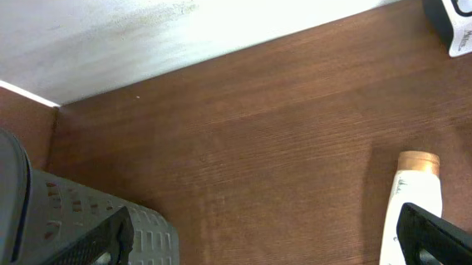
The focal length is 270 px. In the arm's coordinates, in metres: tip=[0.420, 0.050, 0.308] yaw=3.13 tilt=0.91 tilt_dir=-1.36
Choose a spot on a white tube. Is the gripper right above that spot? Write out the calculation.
White tube: pixel (416, 188)
Spot straight below the gripper: (325, 239)
Gap right in the picture ~ 0.117 m
Gap up in the picture ~ 0.056 m
Picture right, in the arm's axes = (cos(yaw), sin(yaw)) = (cos(3.13), sin(3.13)) = (-1.000, 0.012)
Picture up, in the arm's axes = (-sin(yaw), cos(yaw)) = (-0.012, -1.000)
Move = gap right * picture right + gap up * picture up = 0.117 * (-1.000, 0.012) + 0.056 * (-0.012, -1.000) = (-0.118, -0.055) m
Goal = tip + move = (0.420, 0.050) + (-0.118, -0.055) = (0.302, -0.005) m
Distance to move = sqrt((-0.118)**2 + (-0.055)**2) = 0.130 m
Lined up (within 0.02 m)? 0.130 >= 0.02, so no
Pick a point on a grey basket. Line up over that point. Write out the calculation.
Grey basket: pixel (54, 209)
Spot straight below the gripper: (325, 239)
Gap right in the picture ~ -0.196 m
Gap up in the picture ~ 0.015 m
Picture right, in the arm's axes = (cos(yaw), sin(yaw)) = (cos(3.13), sin(3.13)) = (-1.000, 0.012)
Picture up, in the arm's axes = (-sin(yaw), cos(yaw)) = (-0.012, -1.000)
Move = gap right * picture right + gap up * picture up = -0.196 * (-1.000, 0.012) + 0.015 * (-0.012, -1.000) = (0.196, -0.017) m
Goal = tip + move = (0.420, 0.050) + (0.196, -0.017) = (0.616, 0.033) m
Distance to move = sqrt(0.196**2 + (-0.017)**2) = 0.197 m
Lined up before the move (within 0.02 m)? 0.197 >= 0.02, so no
